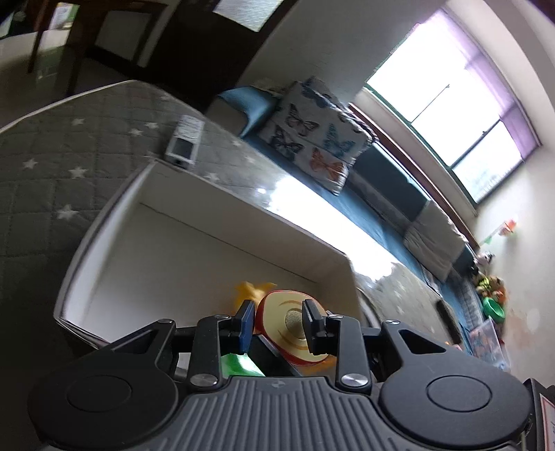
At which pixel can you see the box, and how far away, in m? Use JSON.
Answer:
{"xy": [194, 239], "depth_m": 0.290}

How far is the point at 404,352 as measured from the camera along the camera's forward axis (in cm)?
6.7

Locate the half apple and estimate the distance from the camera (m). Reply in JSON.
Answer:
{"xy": [291, 328], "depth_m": 0.139}

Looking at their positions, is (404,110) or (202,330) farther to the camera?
(404,110)

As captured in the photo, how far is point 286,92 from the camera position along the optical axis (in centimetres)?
143.6

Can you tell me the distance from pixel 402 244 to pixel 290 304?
1960 mm

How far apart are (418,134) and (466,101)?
72.9 cm

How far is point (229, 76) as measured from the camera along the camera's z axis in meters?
1.739

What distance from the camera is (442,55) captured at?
1.645m

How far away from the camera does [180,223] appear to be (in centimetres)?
29.0

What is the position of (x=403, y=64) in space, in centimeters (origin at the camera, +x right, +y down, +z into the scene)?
(122.6, -177.2, 185.6)

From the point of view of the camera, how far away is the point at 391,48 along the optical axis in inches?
52.16

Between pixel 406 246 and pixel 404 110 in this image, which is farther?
pixel 404 110

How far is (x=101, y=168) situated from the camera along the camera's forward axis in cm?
26.7

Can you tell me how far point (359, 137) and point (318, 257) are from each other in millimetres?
1418

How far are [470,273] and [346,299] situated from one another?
2.443 m

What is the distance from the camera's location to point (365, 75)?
150.9cm

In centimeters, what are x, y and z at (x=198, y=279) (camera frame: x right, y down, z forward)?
(-8.6, 3.7, 26.5)

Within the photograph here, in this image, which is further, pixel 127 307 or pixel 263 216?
pixel 263 216
